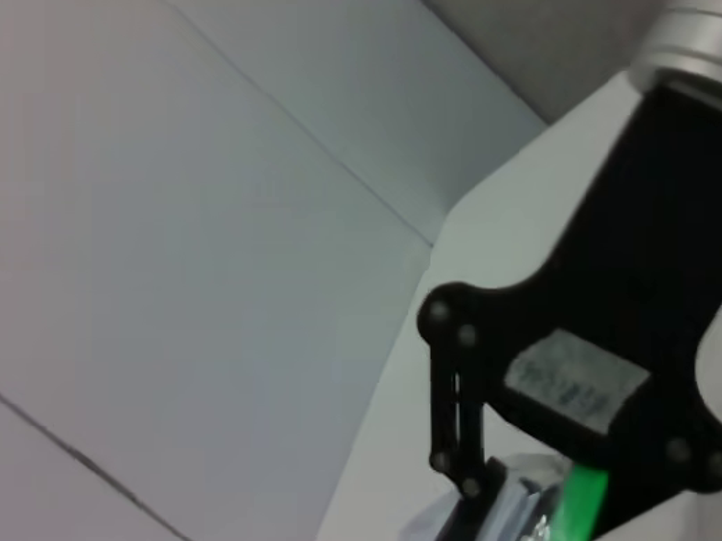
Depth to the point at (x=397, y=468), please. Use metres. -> The camera is 0.600 m from the point at (x=397, y=468).
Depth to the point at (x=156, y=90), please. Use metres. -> The camera is 0.681 m from the point at (x=156, y=90).
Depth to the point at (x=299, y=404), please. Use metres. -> The camera is 0.649 m from the point at (x=299, y=404).
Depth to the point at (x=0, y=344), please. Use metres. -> The camera is 0.534 m from the point at (x=0, y=344).
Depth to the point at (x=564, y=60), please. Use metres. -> The camera is 0.930 m from the point at (x=564, y=60).
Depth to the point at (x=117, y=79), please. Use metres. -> The camera is 0.663 m from the point at (x=117, y=79).
